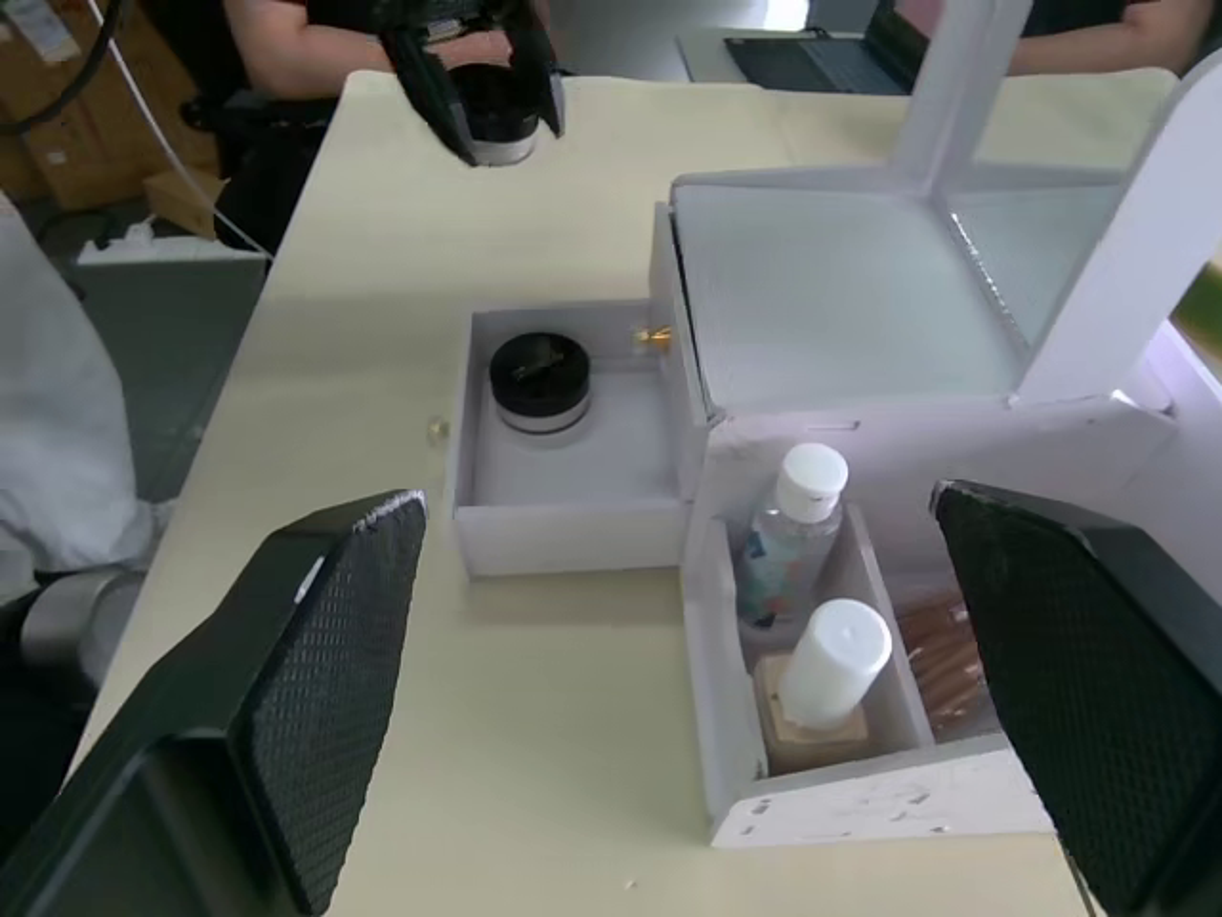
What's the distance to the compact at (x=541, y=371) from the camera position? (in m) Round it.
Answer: 0.39
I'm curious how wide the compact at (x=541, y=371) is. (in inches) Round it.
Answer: 2
